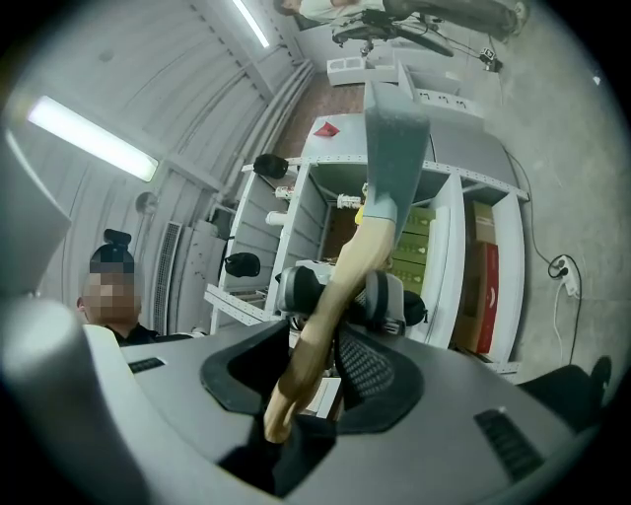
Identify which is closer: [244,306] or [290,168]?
[244,306]

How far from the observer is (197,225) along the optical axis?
128.6 centimetres

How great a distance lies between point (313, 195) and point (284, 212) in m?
0.28

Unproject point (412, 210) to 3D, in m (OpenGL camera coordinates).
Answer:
(0.640, 0.245, -0.850)

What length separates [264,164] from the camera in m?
0.87

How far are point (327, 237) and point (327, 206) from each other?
0.984 ft

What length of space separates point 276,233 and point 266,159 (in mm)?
733

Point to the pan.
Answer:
[394, 139]

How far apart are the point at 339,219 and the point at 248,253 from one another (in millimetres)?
903

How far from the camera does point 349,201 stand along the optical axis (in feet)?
2.78

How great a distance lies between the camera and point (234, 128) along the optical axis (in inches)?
64.92

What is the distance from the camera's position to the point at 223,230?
160.6cm

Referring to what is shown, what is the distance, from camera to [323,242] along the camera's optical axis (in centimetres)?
138.4

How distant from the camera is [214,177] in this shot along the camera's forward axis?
5.220ft

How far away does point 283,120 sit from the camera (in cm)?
193.4

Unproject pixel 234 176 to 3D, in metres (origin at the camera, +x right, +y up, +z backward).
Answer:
(-0.940, 0.841, -1.506)

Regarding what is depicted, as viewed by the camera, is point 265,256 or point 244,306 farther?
point 265,256

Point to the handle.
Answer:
[340,286]
